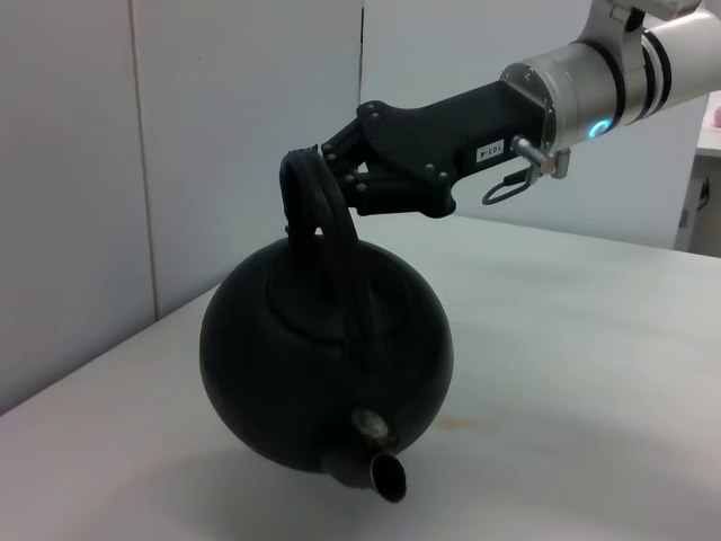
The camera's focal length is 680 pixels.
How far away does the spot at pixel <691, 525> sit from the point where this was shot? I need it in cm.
37.7
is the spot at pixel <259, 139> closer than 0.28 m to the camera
No.
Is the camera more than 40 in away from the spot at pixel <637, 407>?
No.
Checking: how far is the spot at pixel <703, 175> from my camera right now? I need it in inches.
63.3
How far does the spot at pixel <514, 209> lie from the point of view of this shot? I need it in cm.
85.1
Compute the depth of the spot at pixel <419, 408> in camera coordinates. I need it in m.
0.320
